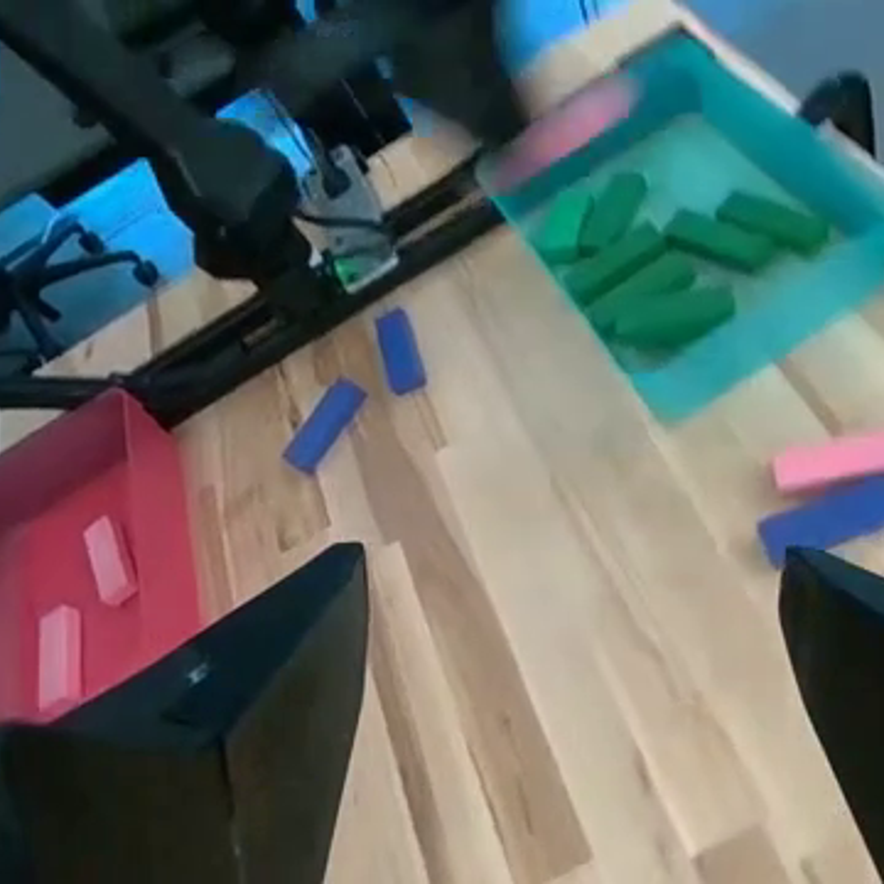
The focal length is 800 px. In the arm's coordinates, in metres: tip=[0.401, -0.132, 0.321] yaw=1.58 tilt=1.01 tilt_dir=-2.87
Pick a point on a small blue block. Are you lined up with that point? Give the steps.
Small blue block: pixel (858, 507)
Where the gripper would land if lowered vertically: (811, 856)
Offset right in the picture: about 0.055 m
Offset up in the picture: about 0.161 m
Picture right, in the arm's axes = (cos(yaw), sin(yaw)) = (cos(1.58), sin(1.58)) = (-0.009, 1.000)
Picture up, in the arm's axes = (-sin(yaw), cos(yaw)) = (-1.000, -0.009)
Move = offset right * picture right + offset up * picture up = 0.055 * (-0.009, 1.000) + 0.161 * (-1.000, -0.009) = (-0.161, 0.054) m
Goal = tip + move = (0.401, -0.132) + (-0.161, 0.054) = (0.240, -0.078) m
Length of the move = sqrt((-0.161)^2 + 0.054^2) = 0.170 m
Lined up (within 0.02 m)? 0.170 >= 0.02, so no
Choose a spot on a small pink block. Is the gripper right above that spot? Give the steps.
Small pink block: pixel (880, 453)
Where the gripper would land if lowered vertically: (811, 856)
Offset right in the picture: about 0.073 m
Offset up in the picture: about 0.190 m
Picture right, in the arm's axes = (cos(yaw), sin(yaw)) = (cos(1.58), sin(1.58)) = (-0.009, 1.000)
Picture up, in the arm's axes = (-sin(yaw), cos(yaw)) = (-1.000, -0.009)
Move = offset right * picture right + offset up * picture up = 0.073 * (-0.009, 1.000) + 0.190 * (-1.000, -0.009) = (-0.191, 0.071) m
Goal = tip + move = (0.401, -0.132) + (-0.191, 0.071) = (0.210, -0.061) m
Length of the move = sqrt((-0.191)^2 + 0.071^2) = 0.204 m
Lined up (within 0.02 m)? 0.204 >= 0.02, so no
